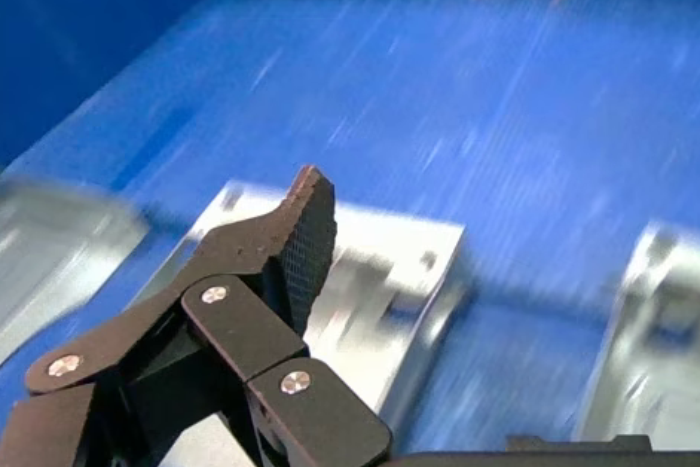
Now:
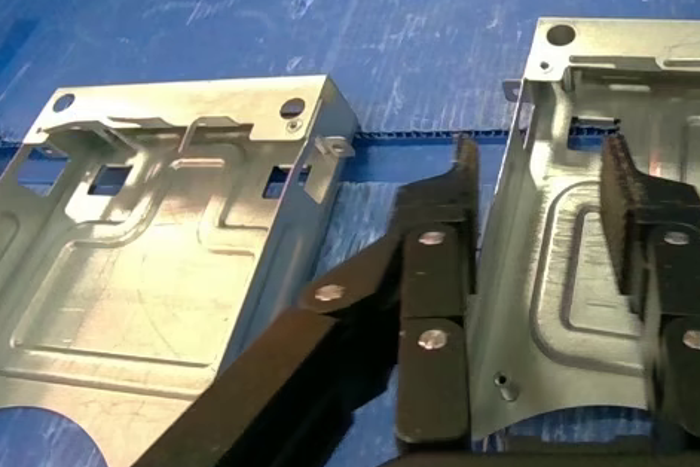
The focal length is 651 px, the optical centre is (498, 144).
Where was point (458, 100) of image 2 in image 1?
[559, 271]
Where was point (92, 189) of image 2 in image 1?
hidden
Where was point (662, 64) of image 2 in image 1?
out of view
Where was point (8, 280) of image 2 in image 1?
hidden
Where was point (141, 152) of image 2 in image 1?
hidden
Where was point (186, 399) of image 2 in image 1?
out of view
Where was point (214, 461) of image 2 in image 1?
on the gripper
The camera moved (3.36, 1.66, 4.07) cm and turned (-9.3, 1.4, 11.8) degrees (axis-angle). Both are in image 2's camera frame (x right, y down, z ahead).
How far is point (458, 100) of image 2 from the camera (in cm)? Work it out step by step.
Match in image 1: (559, 271)
Lens distortion: small
With the camera's turn undone = (559, 271) rotated by (9.3, -1.4, -11.8) degrees = (556, 151)
Shift in x = 556 - 458 = 98 px
Pixels from centre = 556 - 498 = 58 px
Depth = (focal length · move right - pixels from centre · move ahead) / shift = (651 · 3.36 - 58 · 4.07) / 98 = (2187.36 - 236.06) / 98 = 1951.3 / 98 = 19.9 cm
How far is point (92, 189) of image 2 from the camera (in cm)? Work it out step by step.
Match in image 1: hidden, so can't triangulate
Depth ≈ 21.6 cm
